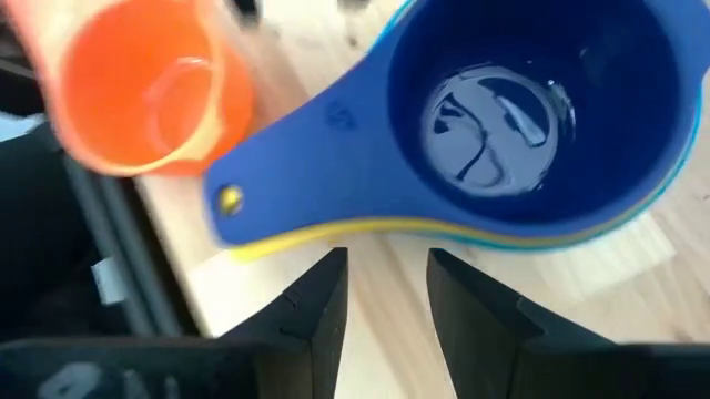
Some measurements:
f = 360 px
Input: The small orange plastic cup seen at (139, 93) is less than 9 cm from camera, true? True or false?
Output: False.
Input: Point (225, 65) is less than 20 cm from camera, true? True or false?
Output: True.
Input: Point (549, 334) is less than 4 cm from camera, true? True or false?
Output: False.
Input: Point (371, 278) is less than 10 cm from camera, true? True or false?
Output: False.
